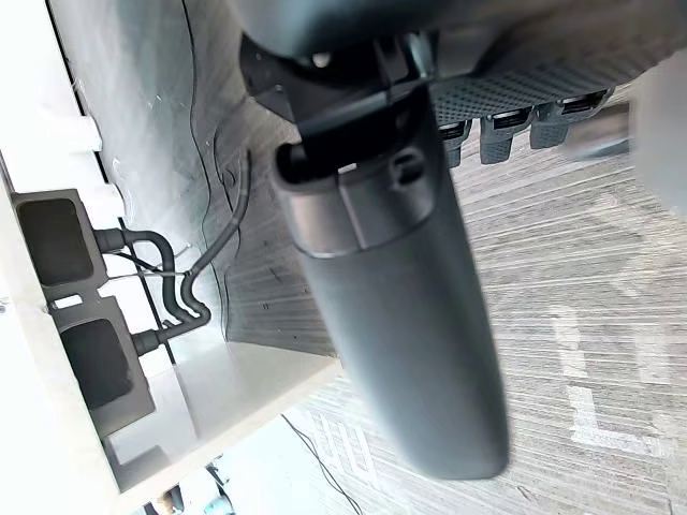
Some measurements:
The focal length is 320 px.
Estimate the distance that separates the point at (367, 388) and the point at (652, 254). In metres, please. Roughly 0.504 m
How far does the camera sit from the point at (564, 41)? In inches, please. Roughly 2.2 in
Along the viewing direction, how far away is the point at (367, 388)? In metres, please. Roughly 0.062 m
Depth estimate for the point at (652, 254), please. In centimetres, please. Roughly 40.1 cm
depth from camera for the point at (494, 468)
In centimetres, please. Roughly 6.7 cm
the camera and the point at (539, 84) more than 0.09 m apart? No
